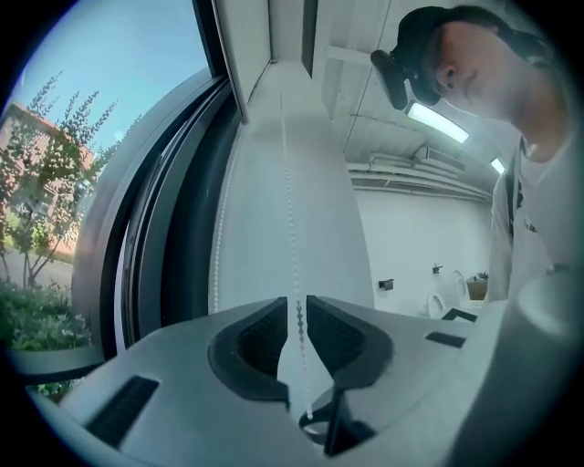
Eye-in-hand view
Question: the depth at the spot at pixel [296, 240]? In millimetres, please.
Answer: 190 mm

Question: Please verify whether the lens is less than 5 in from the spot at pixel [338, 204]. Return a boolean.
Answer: false

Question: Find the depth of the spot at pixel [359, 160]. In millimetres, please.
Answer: 1855 mm

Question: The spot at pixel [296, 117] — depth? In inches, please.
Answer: 11.2 in

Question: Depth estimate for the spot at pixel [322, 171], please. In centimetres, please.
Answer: 22.6 cm

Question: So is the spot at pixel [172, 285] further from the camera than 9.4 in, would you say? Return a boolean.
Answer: false

